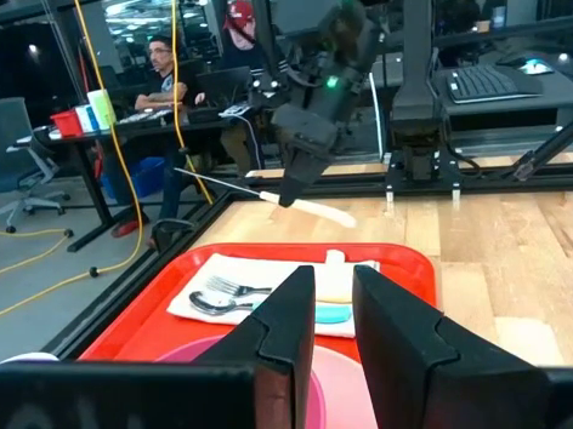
How far away does the point at column 135, row 26 sit from the point where this was shot?
Answer:
3.42 metres
For the log: distance between the point at column 379, row 286 and the point at column 139, row 17?
Answer:
3.96 metres
Distance from camera: which is greater, the point at column 284, row 322 or the point at column 325, row 58?
Answer:
the point at column 325, row 58
what's the real distance the point at column 284, row 322 to the point at column 477, row 56
Answer:
3.72 metres
